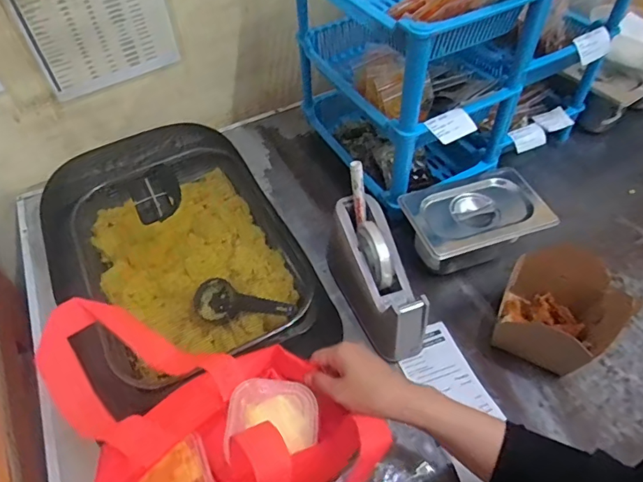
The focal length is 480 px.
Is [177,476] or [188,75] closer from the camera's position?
[177,476]

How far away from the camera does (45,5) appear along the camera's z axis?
24.50 inches

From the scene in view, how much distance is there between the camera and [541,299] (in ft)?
2.021

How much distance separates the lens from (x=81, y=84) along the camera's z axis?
722 mm

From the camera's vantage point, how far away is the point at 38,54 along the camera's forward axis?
2.166 feet

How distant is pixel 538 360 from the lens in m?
0.577

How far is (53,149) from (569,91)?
0.859 meters

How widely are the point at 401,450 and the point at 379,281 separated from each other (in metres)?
0.188

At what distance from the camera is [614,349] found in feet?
1.979

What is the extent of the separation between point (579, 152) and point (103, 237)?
77.5 cm

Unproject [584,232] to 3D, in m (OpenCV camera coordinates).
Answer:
(0.388, -0.015, 0.732)

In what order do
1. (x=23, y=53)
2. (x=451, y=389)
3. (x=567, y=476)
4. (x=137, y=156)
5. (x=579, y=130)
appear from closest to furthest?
1. (x=567, y=476)
2. (x=451, y=389)
3. (x=23, y=53)
4. (x=137, y=156)
5. (x=579, y=130)

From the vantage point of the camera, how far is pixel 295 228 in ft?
2.472

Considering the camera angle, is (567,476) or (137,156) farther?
(137,156)

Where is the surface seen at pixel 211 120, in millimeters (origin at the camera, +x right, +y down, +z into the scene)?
(-210, -230, 888)

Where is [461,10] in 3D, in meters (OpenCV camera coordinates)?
(0.145, -0.239, 0.492)

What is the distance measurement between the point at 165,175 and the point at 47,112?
30.3cm

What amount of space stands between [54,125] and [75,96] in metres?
0.062

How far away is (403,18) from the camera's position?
49.7cm

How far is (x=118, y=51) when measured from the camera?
2.355ft

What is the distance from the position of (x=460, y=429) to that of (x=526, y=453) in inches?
2.16

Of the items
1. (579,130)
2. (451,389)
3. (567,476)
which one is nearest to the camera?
(567,476)

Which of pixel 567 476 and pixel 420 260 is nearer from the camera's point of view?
pixel 567 476
